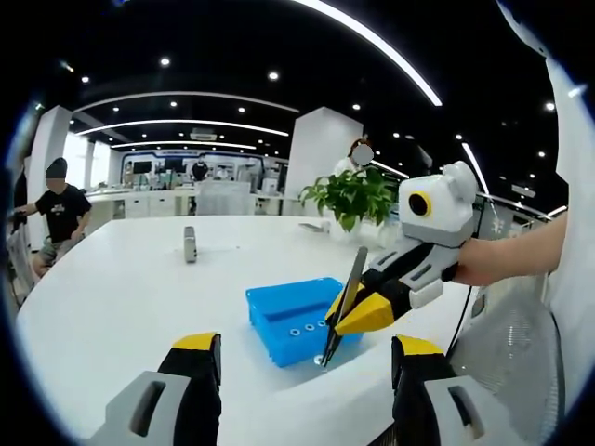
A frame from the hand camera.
### What's the depth of the potted plant located at <353, 197> in this frame?
[A] 322 mm
[B] 696 mm
[B] 696 mm

### How far away from the viewer does the spot at <299, 301> sit?
[A] 602 mm
[B] 329 mm
[C] 1102 mm
[B] 329 mm

### The potted plant located at <353, 197> is how far from the spot at <196, 174>?
[A] 4814 mm
[B] 8004 mm
[C] 2896 mm
[A] 4814 mm

### how far between the spot at <269, 86> and the spot at <299, 301>
[A] 3476 mm
[B] 6839 mm
[A] 3476 mm

### Estimate depth: the spot at <284, 257>.
[A] 1076 mm
[B] 164 mm
[C] 307 mm
[D] 575 mm
[D] 575 mm

### What's the depth of the spot at <196, 174> in this frame?
[A] 4151 mm
[B] 31363 mm
[C] 15983 mm
[D] 8145 mm
[A] 4151 mm

### Need the camera-distance difference: the spot at <269, 86> minus the spot at <261, 308>.
[A] 1065 mm
[B] 2159 mm
[B] 2159 mm

### Need the farther of the spot at <215, 163> and the spot at <195, 285> from the camera.
[A] the spot at <195, 285>
[B] the spot at <215, 163>
[B] the spot at <215, 163>

